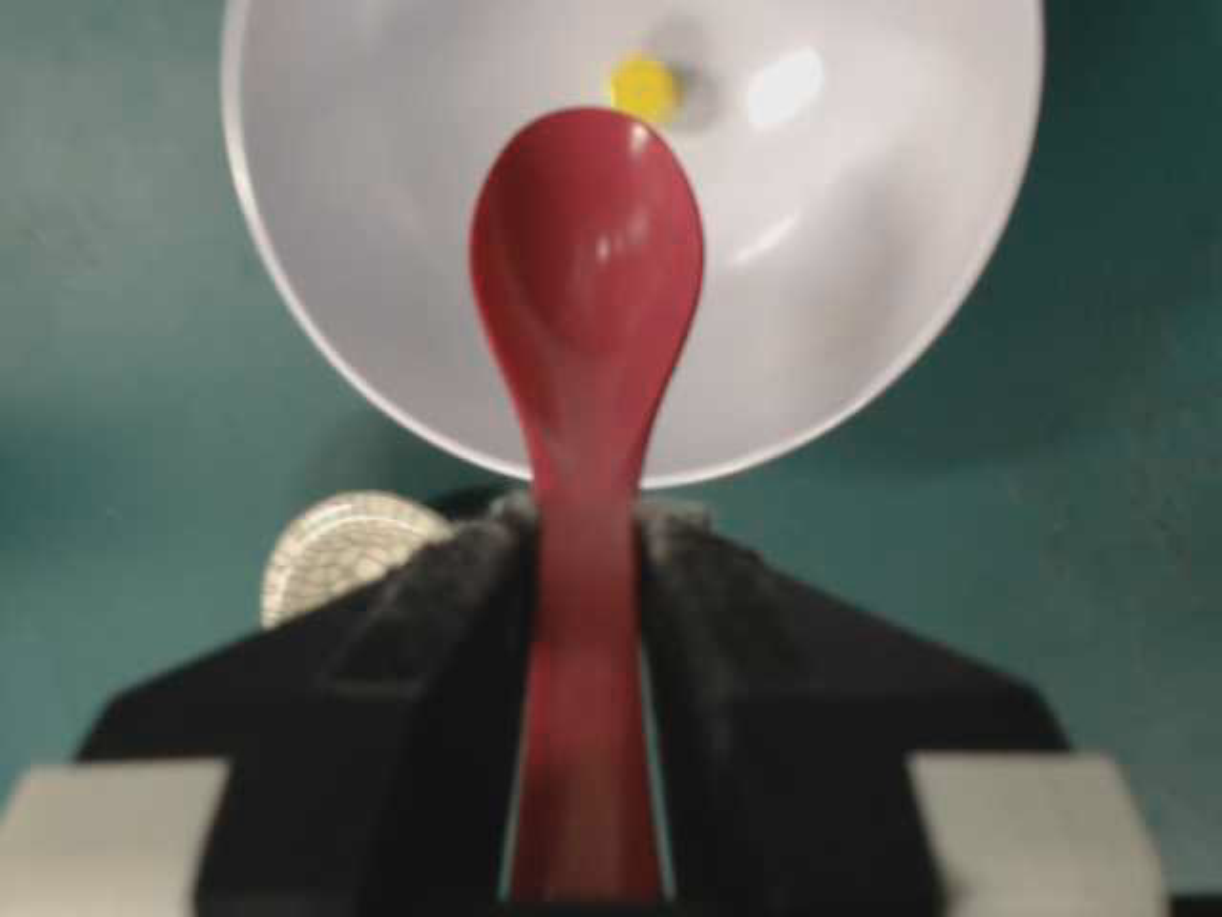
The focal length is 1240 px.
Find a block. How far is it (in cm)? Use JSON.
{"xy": [642, 86], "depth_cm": 27.7}
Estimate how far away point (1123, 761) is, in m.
0.286
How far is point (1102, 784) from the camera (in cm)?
7.5
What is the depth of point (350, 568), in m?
0.312
